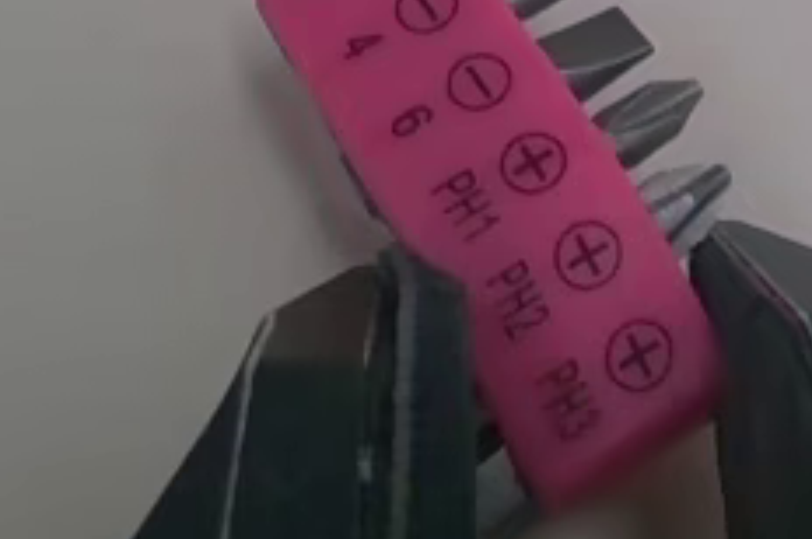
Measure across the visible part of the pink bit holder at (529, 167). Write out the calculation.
Real size ≈ 1.6 cm
Endpoints: (399, 241), (600, 128)
Size in the image = √((600 - 399)² + (241 - 128)²) = 231 px
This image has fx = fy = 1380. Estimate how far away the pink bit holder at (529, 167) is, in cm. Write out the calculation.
Distance from the camera = focal length · real size / size in the image = 1380 · 1.6 / 231 = 9.6 cm
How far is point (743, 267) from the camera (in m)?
0.089
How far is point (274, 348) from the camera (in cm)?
8.0
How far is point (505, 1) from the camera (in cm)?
10.2
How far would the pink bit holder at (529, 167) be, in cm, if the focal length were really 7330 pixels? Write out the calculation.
Distance from the camera = focal length · real size / size in the image = 7330 · 1.6 / 231 = 50.8 cm
